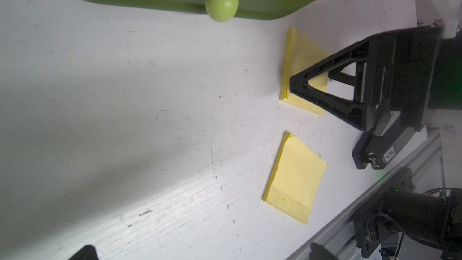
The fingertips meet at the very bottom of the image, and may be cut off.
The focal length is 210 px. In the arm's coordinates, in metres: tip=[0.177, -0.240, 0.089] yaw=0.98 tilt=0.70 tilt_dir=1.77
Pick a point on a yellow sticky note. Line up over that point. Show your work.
Yellow sticky note: pixel (299, 167)
Spot straight below the gripper: (157, 206)
Offset right in the picture ≈ 0.168 m
Offset up in the picture ≈ 0.017 m
Picture right, in the arm's axes = (cos(yaw), sin(yaw)) = (cos(0.98), sin(0.98)) = (0.557, 0.830)
Picture up, in the arm's axes = (-sin(yaw), cos(yaw)) = (-0.830, 0.557)
Move = offset right · picture right + offset up · picture up = 0.168 · (0.557, 0.830) + 0.017 · (-0.830, 0.557) = (0.079, 0.149) m
Goal = tip + move = (0.177, -0.240) + (0.079, 0.149) = (0.256, -0.091) m
Distance to move = √(0.079² + 0.149²) = 0.169 m
Lined up already (within 0.02 m)? 0.169 ≥ 0.02, so no
